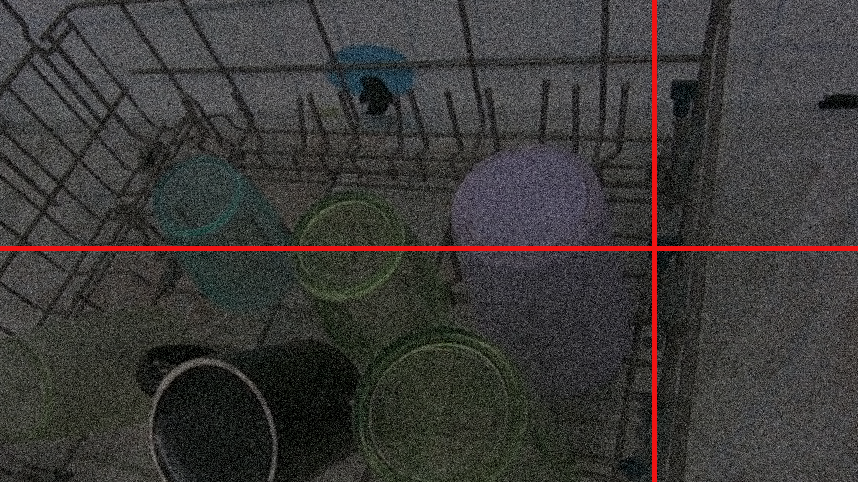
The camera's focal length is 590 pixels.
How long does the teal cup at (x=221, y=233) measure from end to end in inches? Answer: 4.5
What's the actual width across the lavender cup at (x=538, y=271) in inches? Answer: 2.6
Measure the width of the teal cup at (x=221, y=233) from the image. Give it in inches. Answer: 2.7
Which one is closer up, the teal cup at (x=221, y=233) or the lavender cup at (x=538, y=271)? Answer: lavender cup
